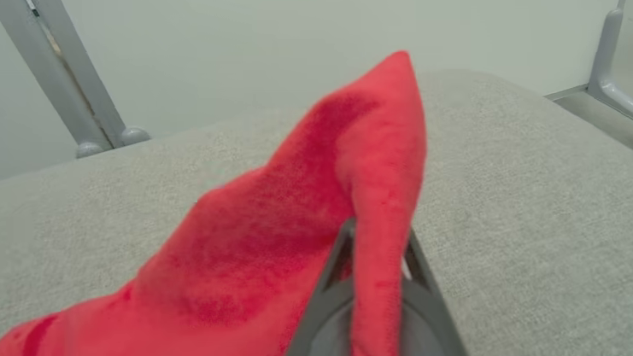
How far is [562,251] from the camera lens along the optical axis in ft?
0.69

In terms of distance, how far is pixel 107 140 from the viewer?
2.293 feet

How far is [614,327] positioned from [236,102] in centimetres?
63.6

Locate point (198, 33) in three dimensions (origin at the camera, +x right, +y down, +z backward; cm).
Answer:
(-17.2, -21.2, -64.4)

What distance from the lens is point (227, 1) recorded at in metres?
0.63

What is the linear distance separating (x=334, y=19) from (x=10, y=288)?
0.57 meters

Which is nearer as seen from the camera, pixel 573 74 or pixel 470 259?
pixel 470 259

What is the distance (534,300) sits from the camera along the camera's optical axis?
0.626ft

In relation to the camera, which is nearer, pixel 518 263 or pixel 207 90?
pixel 518 263

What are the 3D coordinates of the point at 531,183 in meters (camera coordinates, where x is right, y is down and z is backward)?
(0.135, 0.004, -0.252)

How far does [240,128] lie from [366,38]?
432 millimetres

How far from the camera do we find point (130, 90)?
0.67m

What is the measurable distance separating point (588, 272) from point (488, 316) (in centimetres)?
6.0

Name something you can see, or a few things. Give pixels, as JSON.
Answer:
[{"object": "red cloth", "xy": [259, 254]}]

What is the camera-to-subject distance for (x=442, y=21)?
72.5cm

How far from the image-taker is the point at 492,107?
328mm

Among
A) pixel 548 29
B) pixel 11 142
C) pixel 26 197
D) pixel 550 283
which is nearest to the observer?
pixel 550 283

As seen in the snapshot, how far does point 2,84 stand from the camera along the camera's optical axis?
2.018 ft
